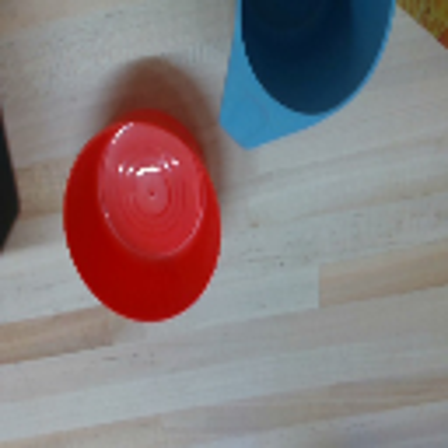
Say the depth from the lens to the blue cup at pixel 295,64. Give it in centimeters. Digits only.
28.5
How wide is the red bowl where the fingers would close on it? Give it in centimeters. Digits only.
11.7
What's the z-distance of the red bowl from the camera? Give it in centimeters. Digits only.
37.0
